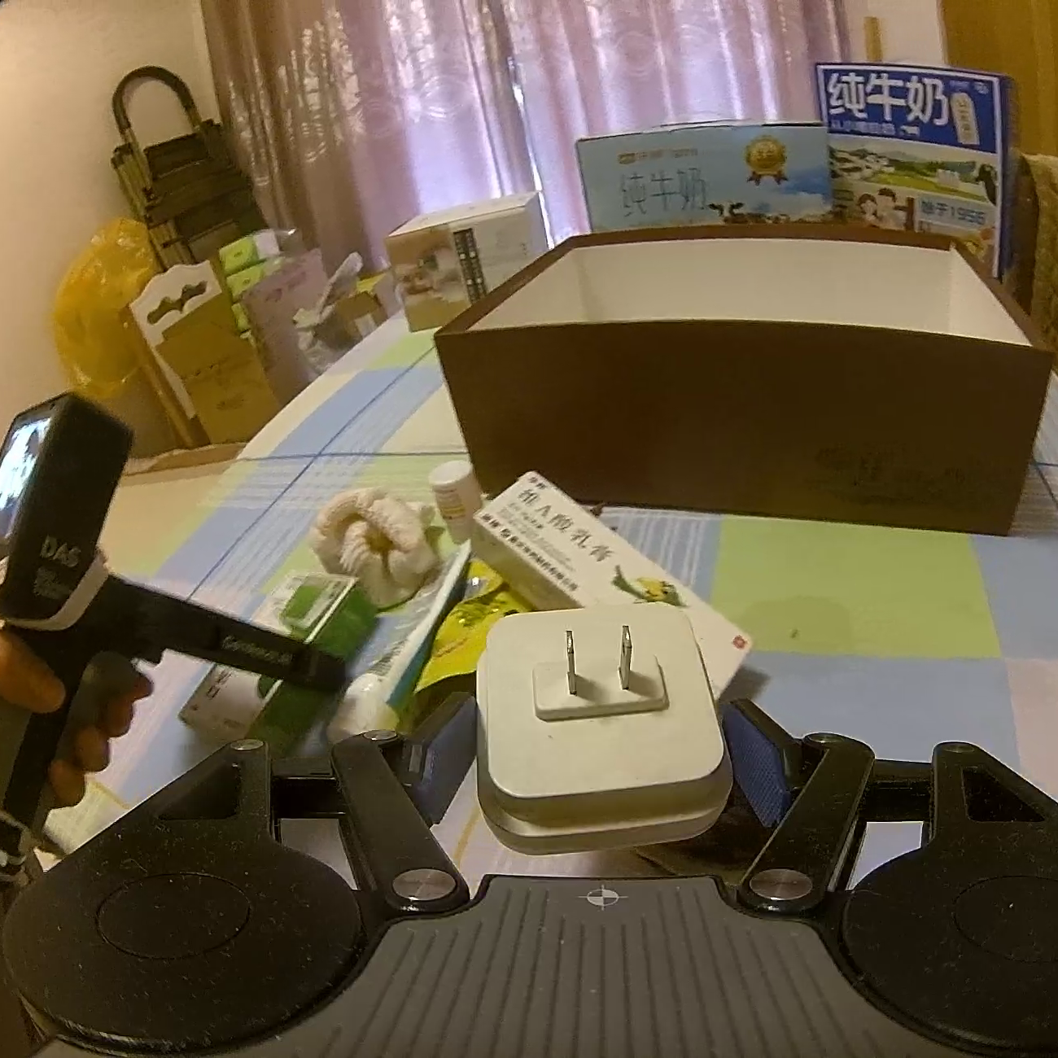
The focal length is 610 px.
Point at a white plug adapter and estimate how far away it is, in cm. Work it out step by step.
Position in the image: (601, 747)
Opposite edges: (480, 738), (718, 717)
Size in the image = √((718 − 480)² + (738 − 717)²) = 239 px
Physical size ≈ 4.7 cm
Distance = focal length × physical size / size in the image = 610 × 4.7 / 239 = 12.0 cm
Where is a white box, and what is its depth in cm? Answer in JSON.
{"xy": [451, 255], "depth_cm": 64.7}
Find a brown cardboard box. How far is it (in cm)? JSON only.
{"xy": [754, 369], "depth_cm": 28.6}
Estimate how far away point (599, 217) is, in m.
0.603
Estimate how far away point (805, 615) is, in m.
0.287
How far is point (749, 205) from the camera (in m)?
0.572
